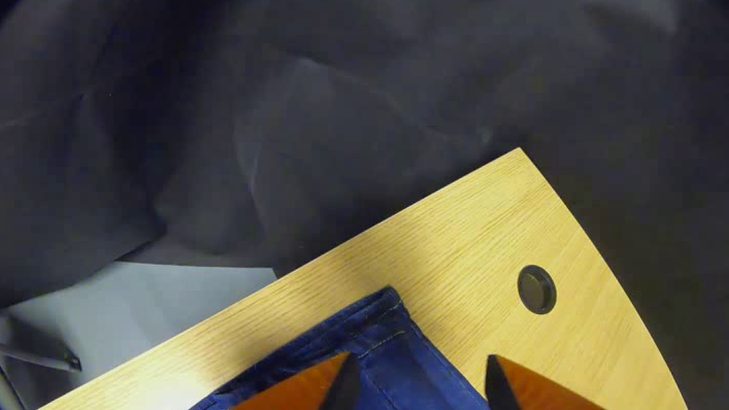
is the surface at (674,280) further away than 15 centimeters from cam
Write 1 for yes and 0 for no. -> 1
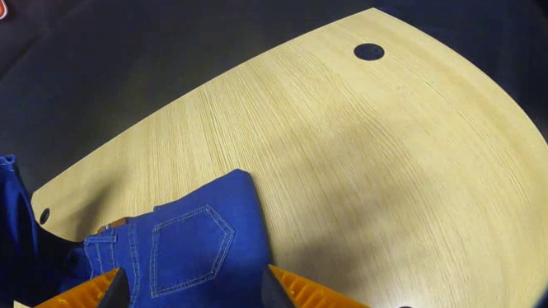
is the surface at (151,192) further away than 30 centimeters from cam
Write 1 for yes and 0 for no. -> 1
